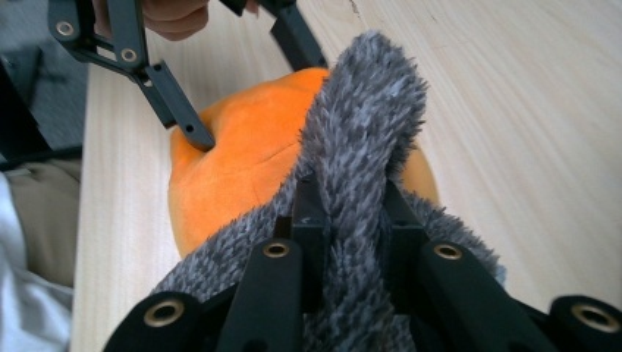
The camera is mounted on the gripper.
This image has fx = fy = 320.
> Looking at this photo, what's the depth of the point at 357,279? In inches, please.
2.8 in
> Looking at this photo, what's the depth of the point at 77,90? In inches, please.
43.7 in
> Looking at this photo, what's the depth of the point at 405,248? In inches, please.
2.8 in
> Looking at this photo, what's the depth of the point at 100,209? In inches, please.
8.5 in
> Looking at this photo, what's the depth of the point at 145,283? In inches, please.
7.6 in
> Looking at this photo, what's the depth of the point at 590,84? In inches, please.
12.2 in
